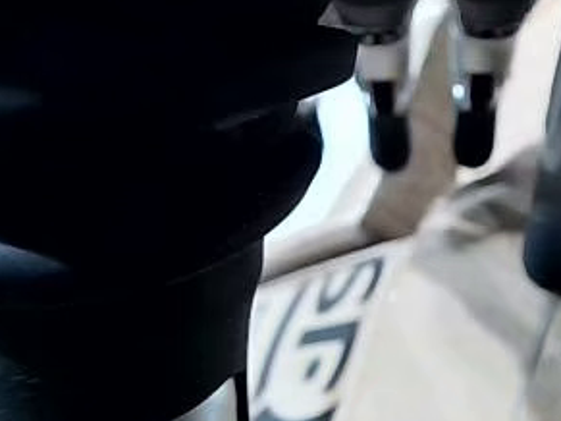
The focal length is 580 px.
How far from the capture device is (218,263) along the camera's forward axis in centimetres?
7.4

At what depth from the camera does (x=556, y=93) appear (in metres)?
0.13

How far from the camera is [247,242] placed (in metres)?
0.07

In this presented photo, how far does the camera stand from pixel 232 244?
71 millimetres

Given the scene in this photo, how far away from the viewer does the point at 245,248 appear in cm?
7.7

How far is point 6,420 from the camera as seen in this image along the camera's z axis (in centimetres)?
7.9

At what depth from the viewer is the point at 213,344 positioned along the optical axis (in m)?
0.08

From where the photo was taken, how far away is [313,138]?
7.7 centimetres
